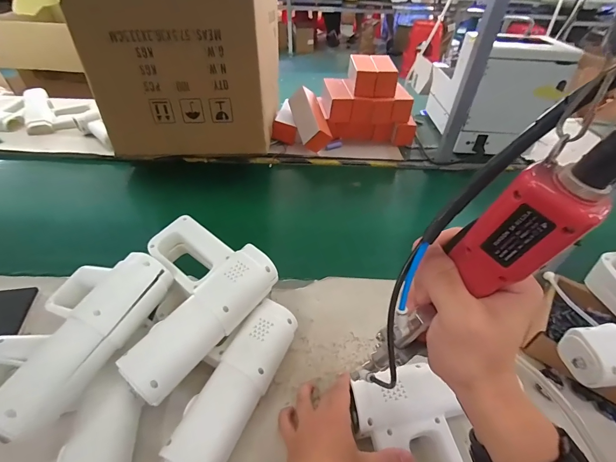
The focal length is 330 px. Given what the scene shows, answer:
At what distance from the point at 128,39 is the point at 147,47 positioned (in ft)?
0.117

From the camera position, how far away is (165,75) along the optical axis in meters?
0.687

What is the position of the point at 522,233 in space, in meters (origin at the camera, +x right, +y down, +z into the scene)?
(0.110, 0.002, 0.168)

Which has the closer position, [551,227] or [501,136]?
[551,227]

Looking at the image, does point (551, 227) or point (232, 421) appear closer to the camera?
point (551, 227)

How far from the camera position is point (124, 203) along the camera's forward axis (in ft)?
2.728

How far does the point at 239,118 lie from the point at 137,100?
0.222 metres

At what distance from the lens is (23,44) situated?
1.521 metres

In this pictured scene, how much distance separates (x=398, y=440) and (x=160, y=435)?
0.911 feet

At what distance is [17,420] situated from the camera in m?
0.298

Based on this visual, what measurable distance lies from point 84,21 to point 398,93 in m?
0.733

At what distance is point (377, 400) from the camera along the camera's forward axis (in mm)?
377

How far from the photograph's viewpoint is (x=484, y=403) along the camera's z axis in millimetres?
217

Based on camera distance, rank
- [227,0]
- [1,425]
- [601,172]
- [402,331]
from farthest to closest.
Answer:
[227,0], [1,425], [402,331], [601,172]

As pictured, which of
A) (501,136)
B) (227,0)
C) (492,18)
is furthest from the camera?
(501,136)

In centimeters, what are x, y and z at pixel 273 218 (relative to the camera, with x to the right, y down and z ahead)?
(-10.1, -3.7, 95.5)

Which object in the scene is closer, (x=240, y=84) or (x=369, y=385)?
(x=369, y=385)

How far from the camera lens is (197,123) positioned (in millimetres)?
745

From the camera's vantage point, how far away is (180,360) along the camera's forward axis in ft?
1.232

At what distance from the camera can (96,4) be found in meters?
0.607

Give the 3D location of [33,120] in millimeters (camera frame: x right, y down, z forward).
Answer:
(-800, -321, 955)

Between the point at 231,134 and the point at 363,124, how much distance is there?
39.4 centimetres

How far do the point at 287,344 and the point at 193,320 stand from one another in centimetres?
12.7
